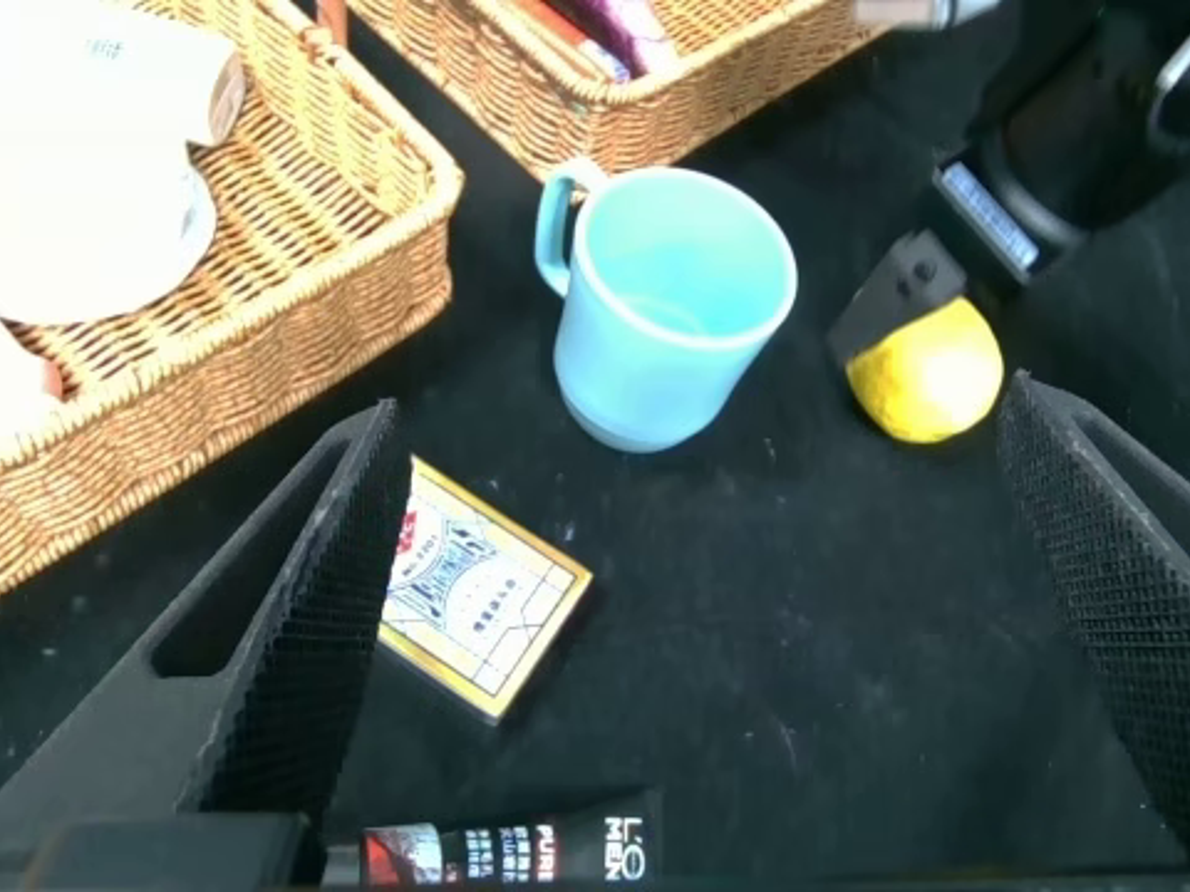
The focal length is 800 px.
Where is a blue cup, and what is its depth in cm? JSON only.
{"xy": [673, 283], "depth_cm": 33.3}
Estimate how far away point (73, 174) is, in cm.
30.0
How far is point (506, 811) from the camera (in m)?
0.27
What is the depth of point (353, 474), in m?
0.10
